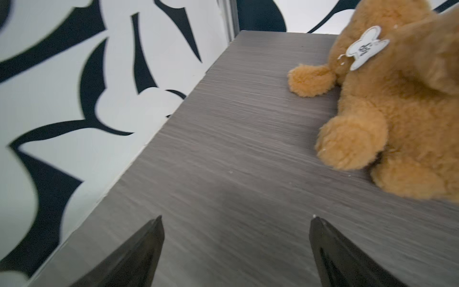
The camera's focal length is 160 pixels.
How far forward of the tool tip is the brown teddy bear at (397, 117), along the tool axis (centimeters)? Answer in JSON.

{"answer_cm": 7.2}

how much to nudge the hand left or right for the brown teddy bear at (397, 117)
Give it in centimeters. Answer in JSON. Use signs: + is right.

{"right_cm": 14.6}

